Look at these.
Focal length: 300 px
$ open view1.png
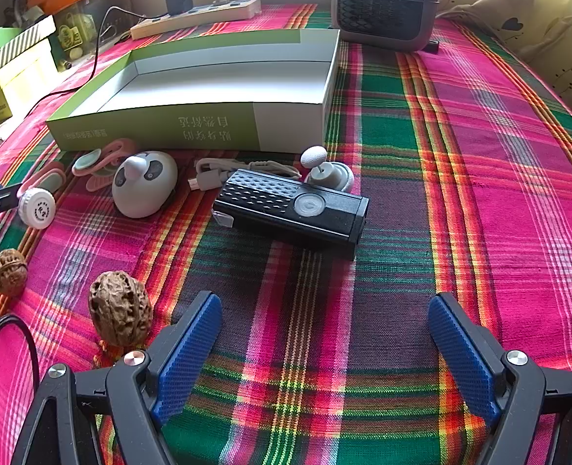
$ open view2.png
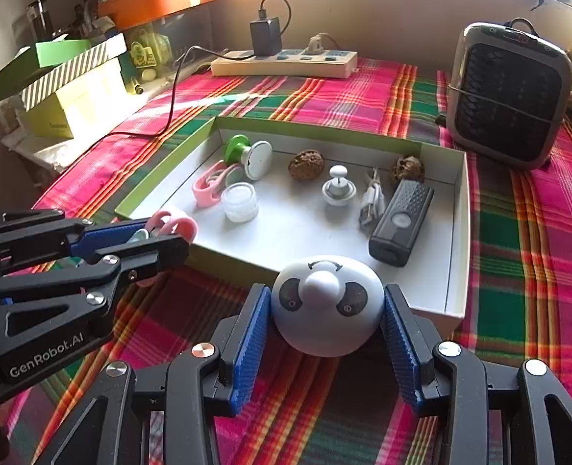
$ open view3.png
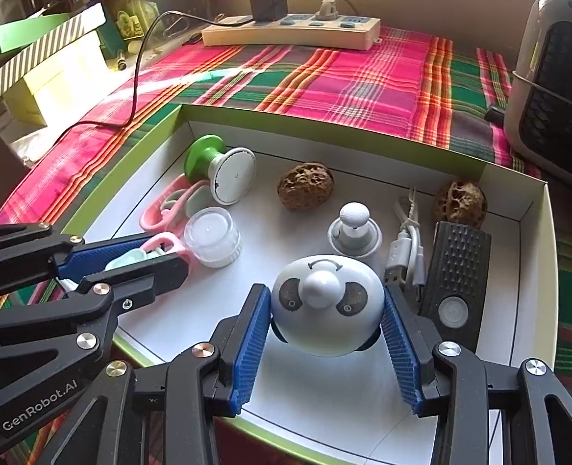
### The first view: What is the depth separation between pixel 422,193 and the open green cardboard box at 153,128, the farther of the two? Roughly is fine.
The gap is 3 centimeters.

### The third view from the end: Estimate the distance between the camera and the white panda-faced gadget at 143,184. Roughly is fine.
I'd say 15 centimeters.

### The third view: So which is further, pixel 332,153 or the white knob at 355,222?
Pixel 332,153 lies farther out.

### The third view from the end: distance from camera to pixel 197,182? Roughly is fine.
Depth: 16 centimeters.

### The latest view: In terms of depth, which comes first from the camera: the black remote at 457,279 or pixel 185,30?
the black remote at 457,279

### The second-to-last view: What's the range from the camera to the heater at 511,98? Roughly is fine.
Depth: 19 centimeters.

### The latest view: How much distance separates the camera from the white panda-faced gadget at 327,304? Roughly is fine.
About 11 centimeters from the camera.

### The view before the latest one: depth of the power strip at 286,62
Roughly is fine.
Maybe 43 centimeters.

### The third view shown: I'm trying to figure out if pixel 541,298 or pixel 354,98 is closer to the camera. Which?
That's pixel 541,298.

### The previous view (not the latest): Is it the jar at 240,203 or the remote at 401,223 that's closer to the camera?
The remote is nearer.

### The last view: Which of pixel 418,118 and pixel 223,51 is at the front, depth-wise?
I'd say pixel 418,118.

